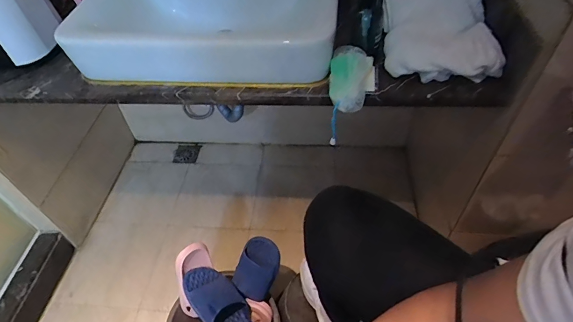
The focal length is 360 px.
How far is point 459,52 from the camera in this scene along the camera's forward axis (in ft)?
1.98

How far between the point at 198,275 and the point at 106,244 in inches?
22.31

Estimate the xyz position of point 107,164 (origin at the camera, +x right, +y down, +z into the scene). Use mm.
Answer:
(-684, 13, 1379)

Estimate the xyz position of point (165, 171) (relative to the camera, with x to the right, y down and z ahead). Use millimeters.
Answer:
(-483, 42, 1442)

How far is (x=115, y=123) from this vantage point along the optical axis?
1432 millimetres

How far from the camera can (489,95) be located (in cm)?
64.8

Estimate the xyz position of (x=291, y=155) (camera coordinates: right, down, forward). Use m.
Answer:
(0.019, -0.023, 1.425)

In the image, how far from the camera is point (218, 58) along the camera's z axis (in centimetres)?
79.9

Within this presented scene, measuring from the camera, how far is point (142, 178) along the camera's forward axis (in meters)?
1.42

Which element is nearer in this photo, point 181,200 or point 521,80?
point 521,80

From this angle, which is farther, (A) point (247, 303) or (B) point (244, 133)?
(B) point (244, 133)

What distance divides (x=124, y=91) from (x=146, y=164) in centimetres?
80.8

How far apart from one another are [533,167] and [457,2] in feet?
1.23

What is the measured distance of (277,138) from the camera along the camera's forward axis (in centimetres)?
152.7

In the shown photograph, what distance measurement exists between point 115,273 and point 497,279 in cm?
116.6

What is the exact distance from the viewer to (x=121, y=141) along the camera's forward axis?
1472 mm

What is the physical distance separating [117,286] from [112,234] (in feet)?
0.68

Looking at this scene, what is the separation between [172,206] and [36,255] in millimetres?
437

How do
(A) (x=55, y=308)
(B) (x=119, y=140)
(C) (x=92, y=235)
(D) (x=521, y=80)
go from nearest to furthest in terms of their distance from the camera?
(D) (x=521, y=80) → (A) (x=55, y=308) → (C) (x=92, y=235) → (B) (x=119, y=140)

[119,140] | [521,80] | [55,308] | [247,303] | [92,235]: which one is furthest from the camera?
[119,140]

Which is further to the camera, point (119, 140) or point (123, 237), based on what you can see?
point (119, 140)

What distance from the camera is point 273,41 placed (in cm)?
73.7

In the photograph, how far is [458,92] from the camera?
25.65 inches
